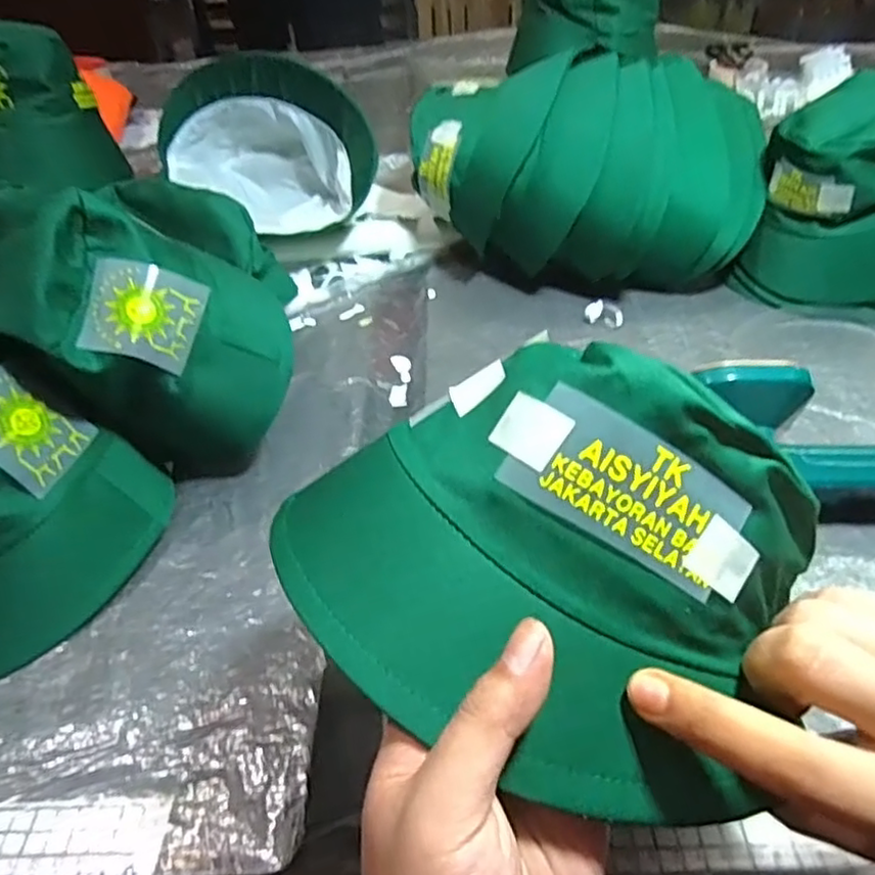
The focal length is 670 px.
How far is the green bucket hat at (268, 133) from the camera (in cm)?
70.6
